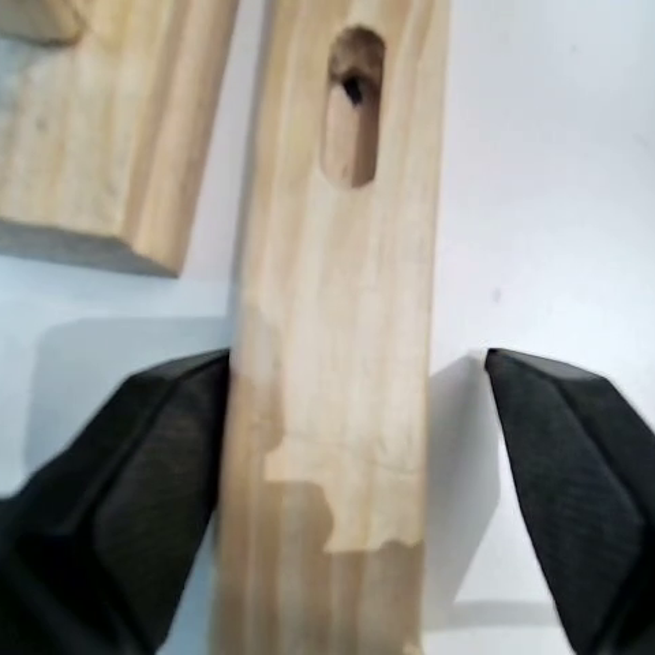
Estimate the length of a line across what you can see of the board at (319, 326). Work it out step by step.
Physical span ≈ 3.8 cm
Endpoints: (241, 323), (429, 332)
Span in pixels = √((429 - 241)² + (332 - 323)²) = 188 px
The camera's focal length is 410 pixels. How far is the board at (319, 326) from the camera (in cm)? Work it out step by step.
Distance from the camera = focal length · physical span / span in pixels = 410 · 3.8 / 188 = 8.3 cm
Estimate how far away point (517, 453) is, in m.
0.085
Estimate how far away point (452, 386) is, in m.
0.105
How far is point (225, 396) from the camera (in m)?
0.085
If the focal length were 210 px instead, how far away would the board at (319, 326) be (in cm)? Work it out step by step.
Distance from the camera = focal length · physical span / span in pixels = 210 · 3.8 / 188 = 4.2 cm
